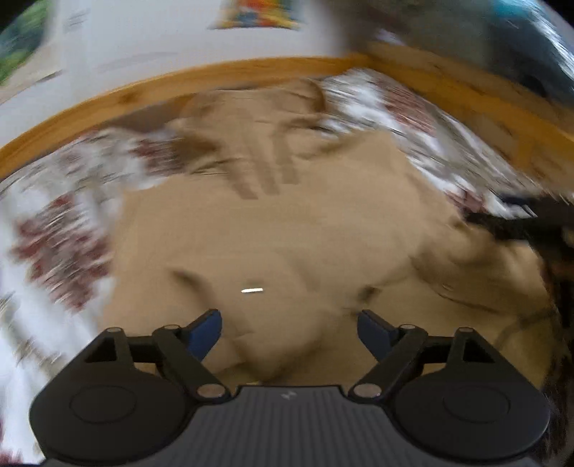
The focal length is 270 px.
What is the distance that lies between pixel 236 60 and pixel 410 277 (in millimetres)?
551

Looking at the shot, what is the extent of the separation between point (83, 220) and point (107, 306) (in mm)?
159

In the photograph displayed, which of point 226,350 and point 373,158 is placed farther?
point 373,158

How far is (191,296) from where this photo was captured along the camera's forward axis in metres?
0.254

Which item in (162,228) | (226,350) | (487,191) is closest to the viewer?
(226,350)

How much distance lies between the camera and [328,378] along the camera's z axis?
0.204m

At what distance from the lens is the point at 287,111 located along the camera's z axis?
45.6 centimetres

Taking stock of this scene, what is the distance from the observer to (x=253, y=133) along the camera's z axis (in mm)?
402

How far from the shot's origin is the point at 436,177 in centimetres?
40.5

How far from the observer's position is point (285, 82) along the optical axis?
55.2cm

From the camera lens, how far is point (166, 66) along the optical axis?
0.436 metres

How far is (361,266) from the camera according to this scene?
0.304 meters

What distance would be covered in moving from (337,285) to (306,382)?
0.378 feet

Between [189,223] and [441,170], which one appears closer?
[189,223]

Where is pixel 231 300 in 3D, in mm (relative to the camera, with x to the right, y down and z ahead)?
(-58, 54, 257)

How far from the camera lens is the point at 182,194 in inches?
13.80

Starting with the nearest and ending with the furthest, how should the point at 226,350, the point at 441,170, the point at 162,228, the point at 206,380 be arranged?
the point at 206,380 < the point at 226,350 < the point at 162,228 < the point at 441,170

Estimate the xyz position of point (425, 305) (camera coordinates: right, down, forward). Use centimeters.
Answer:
(14.9, 6.4, 25.6)

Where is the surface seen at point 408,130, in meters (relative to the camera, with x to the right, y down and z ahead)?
(0.245, -0.238, 0.466)

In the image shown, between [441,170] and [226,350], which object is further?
[441,170]

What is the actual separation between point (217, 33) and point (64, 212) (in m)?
0.504

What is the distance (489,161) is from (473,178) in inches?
3.71

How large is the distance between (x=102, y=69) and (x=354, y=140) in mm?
552
